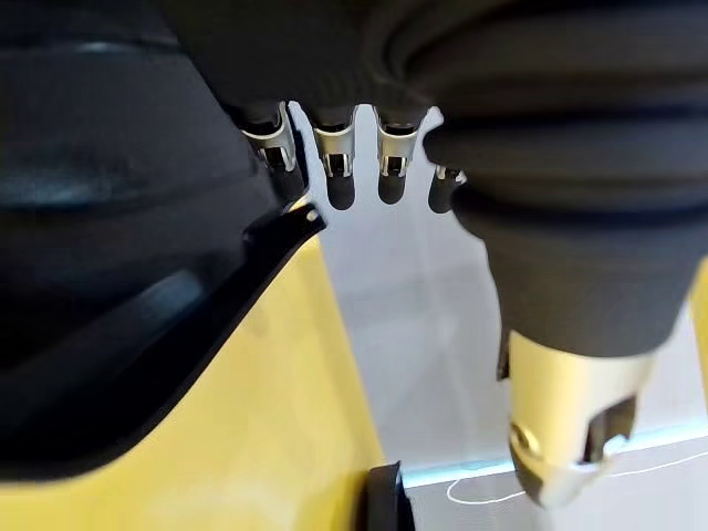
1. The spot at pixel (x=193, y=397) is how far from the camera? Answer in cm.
13 centimetres
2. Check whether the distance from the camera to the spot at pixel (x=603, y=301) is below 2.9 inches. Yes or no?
Yes
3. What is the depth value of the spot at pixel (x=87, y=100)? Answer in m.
0.09 metres
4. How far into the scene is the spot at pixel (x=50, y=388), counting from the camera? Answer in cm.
7 centimetres
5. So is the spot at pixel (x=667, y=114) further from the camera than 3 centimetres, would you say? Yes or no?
Yes
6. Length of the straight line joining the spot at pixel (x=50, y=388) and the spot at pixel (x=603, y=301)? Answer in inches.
4 inches
